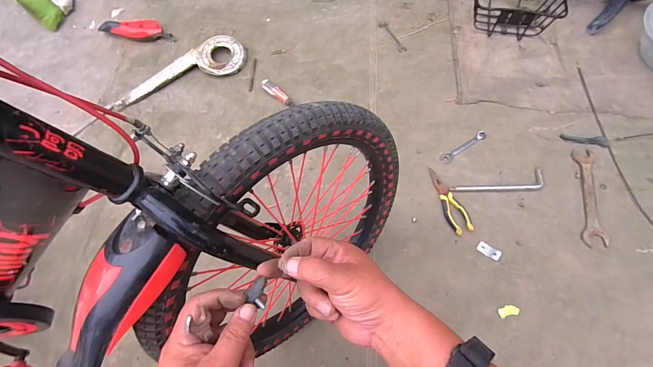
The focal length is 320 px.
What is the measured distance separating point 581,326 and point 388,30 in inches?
39.33

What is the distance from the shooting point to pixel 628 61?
3.308ft

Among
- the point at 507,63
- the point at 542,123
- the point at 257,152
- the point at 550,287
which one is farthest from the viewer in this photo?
the point at 507,63

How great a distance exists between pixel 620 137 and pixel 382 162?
78.2 centimetres

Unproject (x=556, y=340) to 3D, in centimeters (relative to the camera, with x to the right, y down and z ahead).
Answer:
(49.6, 33.7, 68.6)

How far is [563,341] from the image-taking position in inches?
26.90

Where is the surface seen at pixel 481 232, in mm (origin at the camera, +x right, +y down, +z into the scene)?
(386, 122, 796)

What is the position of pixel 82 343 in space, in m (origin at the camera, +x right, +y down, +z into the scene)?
(-0.252, 0.165, 0.333)

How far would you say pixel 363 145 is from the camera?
51.6 cm

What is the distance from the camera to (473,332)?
0.70m

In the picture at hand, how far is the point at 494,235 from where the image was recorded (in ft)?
2.60

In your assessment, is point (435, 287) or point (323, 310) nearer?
point (323, 310)

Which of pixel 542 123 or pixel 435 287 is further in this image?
pixel 542 123

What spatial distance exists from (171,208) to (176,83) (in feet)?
2.91

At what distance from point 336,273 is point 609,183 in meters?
0.92

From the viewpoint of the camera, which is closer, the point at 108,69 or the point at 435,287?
the point at 435,287

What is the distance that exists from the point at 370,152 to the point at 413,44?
0.72 m

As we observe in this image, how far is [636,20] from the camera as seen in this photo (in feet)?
3.47

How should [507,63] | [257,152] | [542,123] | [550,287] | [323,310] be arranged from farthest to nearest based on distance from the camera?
[507,63]
[542,123]
[550,287]
[257,152]
[323,310]

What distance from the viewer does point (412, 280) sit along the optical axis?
758 millimetres

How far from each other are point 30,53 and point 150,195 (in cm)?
126.2

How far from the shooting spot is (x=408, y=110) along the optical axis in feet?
3.18

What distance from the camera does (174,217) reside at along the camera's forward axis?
0.31m
